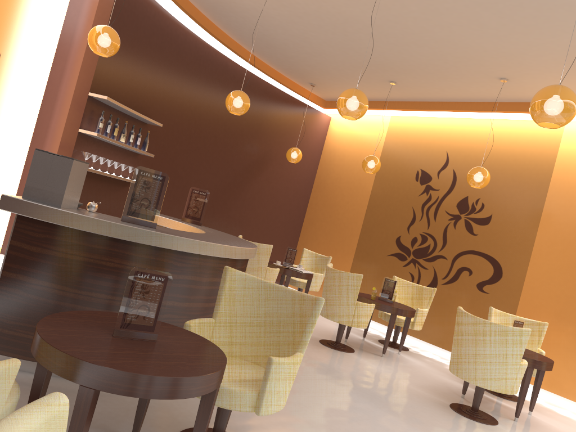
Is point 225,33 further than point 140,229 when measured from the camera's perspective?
Yes

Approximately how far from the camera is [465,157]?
8.27 meters

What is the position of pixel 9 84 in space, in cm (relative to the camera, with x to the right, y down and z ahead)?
(-315, -148, 563)

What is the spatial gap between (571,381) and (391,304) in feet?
8.34

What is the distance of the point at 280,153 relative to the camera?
9758 millimetres

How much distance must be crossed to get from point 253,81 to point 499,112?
13.5ft

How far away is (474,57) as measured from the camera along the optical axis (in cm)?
626

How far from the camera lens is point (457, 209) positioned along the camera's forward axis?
8.20m

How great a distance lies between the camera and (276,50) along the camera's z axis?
794 cm

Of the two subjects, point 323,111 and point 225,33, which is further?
point 323,111

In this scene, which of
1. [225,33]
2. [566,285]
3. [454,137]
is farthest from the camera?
[454,137]

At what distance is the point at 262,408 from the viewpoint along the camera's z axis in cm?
267

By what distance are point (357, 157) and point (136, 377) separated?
838 cm

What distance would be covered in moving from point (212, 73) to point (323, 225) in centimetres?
379

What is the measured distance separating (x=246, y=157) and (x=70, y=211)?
6.05 m

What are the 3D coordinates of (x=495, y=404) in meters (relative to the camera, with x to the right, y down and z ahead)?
(2.38, 2.16, 5.72)

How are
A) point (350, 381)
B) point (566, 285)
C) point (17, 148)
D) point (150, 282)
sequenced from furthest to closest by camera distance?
1. point (566, 285)
2. point (17, 148)
3. point (350, 381)
4. point (150, 282)

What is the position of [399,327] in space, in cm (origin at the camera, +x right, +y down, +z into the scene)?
(169, 170, 759)

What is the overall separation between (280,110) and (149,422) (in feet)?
24.1

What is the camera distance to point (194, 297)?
380cm

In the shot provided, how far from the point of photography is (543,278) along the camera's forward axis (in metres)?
7.08

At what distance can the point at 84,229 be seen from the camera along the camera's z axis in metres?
3.24

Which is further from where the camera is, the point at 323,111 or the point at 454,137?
the point at 323,111
